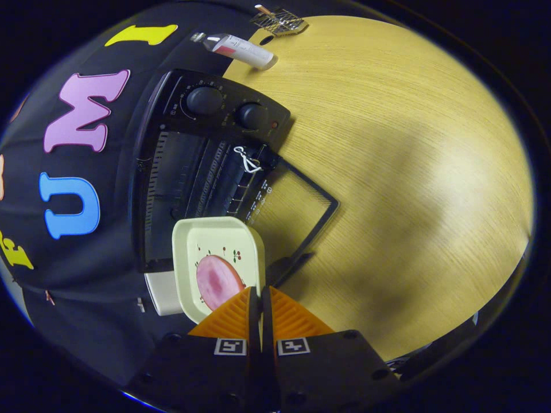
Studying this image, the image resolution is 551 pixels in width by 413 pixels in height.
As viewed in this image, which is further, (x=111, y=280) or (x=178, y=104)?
(x=111, y=280)

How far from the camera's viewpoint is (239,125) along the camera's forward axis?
20.4cm

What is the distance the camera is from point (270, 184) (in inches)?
12.25

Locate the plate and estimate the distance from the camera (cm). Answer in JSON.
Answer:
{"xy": [216, 252], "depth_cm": 18.9}

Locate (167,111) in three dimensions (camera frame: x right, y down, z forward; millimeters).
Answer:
(-103, -110, 140)

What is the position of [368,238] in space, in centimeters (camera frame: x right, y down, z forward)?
(11.2, 4.3, 20.2)

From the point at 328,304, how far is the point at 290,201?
191mm

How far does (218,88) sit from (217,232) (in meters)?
0.179

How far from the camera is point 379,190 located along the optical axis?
0.627 ft

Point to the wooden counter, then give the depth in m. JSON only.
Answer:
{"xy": [403, 172], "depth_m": 0.168}

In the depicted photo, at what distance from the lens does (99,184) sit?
0.470 m

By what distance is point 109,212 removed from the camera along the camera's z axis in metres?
0.550

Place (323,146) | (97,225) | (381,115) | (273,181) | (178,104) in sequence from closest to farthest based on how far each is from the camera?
1. (178,104)
2. (381,115)
3. (323,146)
4. (273,181)
5. (97,225)

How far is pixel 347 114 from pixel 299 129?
0.268 ft

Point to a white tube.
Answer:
[242,50]

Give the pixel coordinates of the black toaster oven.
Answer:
[208, 166]

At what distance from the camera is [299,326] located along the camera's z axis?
83mm

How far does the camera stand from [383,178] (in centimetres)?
18.6

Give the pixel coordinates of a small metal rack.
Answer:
(279, 20)

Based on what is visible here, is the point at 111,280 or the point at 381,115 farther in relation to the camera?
the point at 111,280

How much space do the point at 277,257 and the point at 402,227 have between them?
0.202 m

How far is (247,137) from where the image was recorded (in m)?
0.226
